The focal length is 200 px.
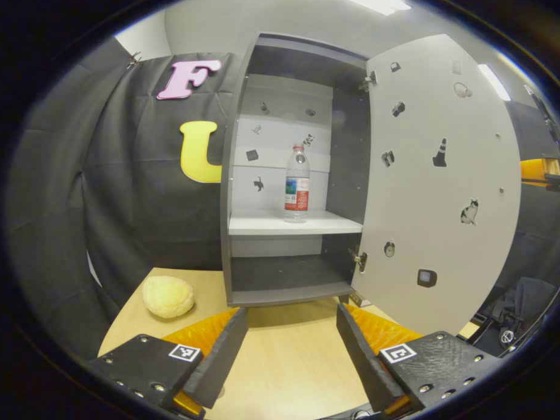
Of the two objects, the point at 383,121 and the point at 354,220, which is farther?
the point at 354,220

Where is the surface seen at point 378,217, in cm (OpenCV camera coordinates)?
(23.4, 2.0, 41.9)

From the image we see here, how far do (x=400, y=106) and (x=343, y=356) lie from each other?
70.3 cm

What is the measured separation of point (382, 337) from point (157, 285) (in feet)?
1.974

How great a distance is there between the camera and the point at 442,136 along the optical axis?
0.743ft

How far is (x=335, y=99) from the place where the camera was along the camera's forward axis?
0.642 m

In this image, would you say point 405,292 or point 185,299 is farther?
point 185,299

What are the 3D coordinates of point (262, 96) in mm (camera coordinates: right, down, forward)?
(-75, -493, 619)

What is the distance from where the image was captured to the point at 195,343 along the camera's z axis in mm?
81

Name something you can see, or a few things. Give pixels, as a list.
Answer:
- wood table [287, 369]

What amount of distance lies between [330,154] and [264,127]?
278mm

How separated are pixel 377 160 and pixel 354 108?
0.853 ft

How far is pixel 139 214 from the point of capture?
69.7 cm

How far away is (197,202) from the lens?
30.10 inches

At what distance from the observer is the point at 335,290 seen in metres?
0.484

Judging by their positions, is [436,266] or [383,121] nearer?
[436,266]

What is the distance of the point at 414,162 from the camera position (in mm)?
303

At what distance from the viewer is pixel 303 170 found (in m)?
0.480
